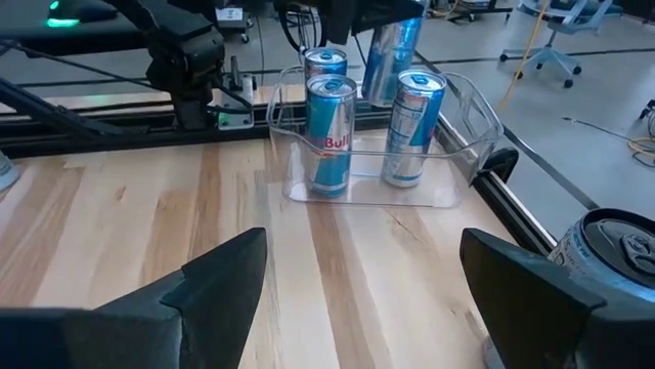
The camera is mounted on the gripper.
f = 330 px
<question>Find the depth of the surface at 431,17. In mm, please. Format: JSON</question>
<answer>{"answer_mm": 4031}</answer>
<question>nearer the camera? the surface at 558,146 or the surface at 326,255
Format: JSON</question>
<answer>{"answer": "surface at 326,255"}</answer>
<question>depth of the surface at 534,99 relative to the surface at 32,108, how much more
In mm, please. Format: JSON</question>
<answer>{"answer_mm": 2142}</answer>
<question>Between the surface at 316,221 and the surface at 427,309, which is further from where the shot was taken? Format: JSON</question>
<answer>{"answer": "surface at 316,221"}</answer>
